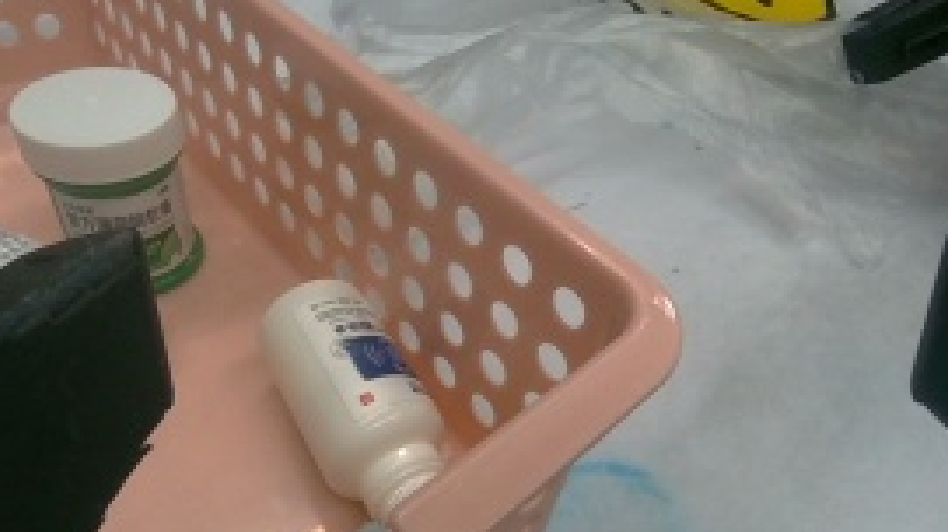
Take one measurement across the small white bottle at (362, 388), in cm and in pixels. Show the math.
Physical size ≈ 3.0 cm
Edges: (298, 429), (405, 363)
Size in pixels = √((405 − 298)² + (429 − 363)²) = 126 px
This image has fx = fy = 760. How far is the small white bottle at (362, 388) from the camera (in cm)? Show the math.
Distance = focal length × physical size ÷ size in pixels = 760 × 3.0 ÷ 126 = 18.1 cm
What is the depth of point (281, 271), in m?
0.238
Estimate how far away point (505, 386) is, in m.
0.175
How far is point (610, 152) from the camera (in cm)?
31.0
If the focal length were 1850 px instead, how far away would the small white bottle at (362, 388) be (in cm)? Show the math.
Distance = focal length × physical size ÷ size in pixels = 1850 × 3.0 ÷ 126 = 44.0 cm
